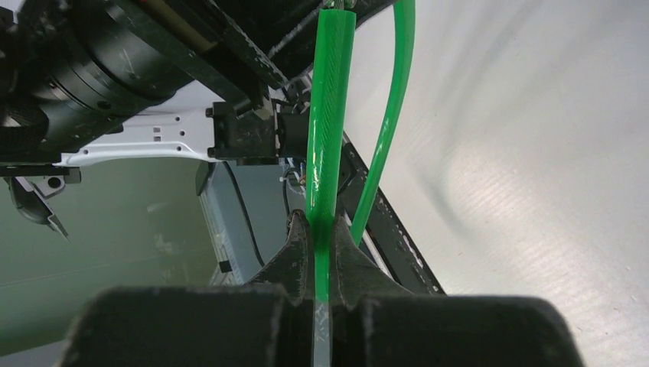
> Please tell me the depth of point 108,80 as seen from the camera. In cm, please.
I'd estimate 14.6 centimeters.
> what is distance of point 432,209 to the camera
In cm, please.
Somewhere near 33.7 centimeters.
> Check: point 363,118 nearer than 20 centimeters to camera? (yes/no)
No.
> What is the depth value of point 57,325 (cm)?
The camera is 146.9 centimeters from point 57,325.
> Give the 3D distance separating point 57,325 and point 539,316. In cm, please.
Roughly 199.6 centimeters.
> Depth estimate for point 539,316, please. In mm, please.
Roughly 33 millimeters from the viewpoint.
